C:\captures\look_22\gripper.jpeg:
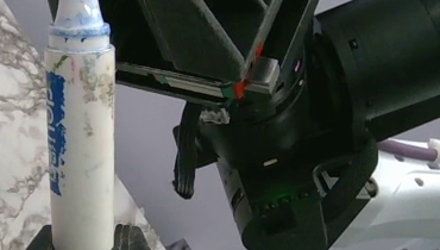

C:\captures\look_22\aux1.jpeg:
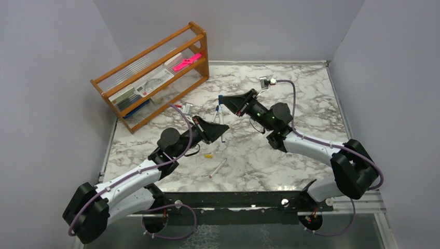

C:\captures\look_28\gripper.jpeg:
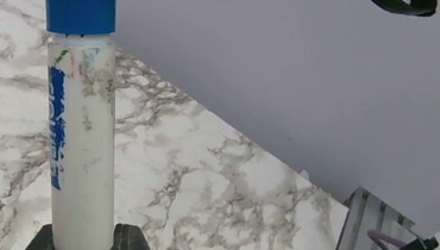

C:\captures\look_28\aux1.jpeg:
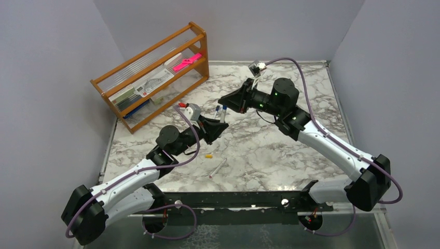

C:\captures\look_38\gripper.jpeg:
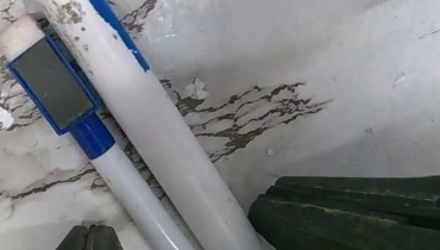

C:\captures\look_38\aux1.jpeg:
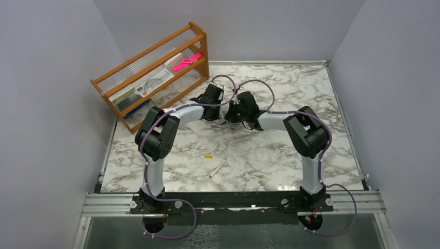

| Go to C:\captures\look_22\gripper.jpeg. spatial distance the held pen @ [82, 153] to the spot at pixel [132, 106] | 67.9 centimeters |
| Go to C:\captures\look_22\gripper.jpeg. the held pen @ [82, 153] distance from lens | 10.9 centimeters |
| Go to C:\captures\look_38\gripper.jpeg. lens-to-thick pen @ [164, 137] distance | 13.4 centimeters |
